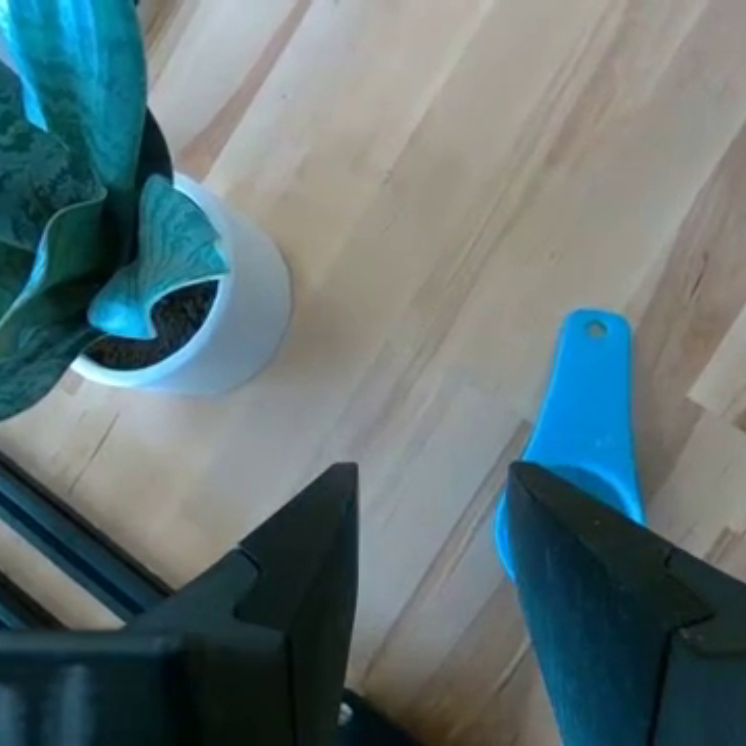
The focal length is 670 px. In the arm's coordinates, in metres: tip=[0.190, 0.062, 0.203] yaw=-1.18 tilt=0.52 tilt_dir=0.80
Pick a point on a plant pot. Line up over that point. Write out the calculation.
Plant pot: pixel (187, 311)
Going straight down, the gripper lands at: (504, 472)
Gap right in the picture: about -0.128 m
Gap up in the picture: about 0.069 m
Picture right, in the arm's axes = (cos(yaw), sin(yaw)) = (cos(-1.18), sin(-1.18)) = (0.381, -0.925)
Picture up, in the arm's axes = (-sin(yaw), cos(yaw)) = (0.925, 0.381)
Move = gap right * picture right + gap up * picture up = -0.128 * (0.381, -0.925) + 0.069 * (0.925, 0.381) = (0.015, 0.145) m
Target = tip + move = (0.190, 0.062) + (0.015, 0.145) = (0.205, 0.207) m
Distance to move = sqrt(0.015^2 + 0.145^2) = 0.146 m
Already lined up (within 0.02 m)? 0.146 >= 0.02, so no
